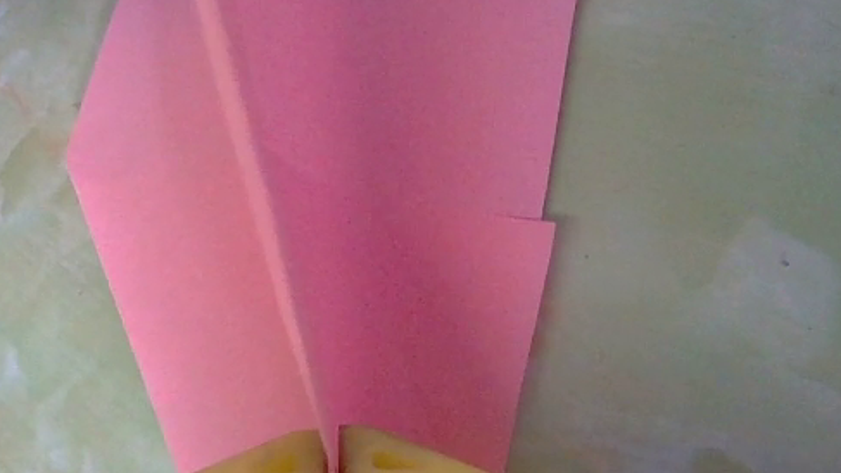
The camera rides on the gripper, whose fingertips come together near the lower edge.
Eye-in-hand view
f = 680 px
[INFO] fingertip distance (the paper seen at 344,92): 6 centimetres.
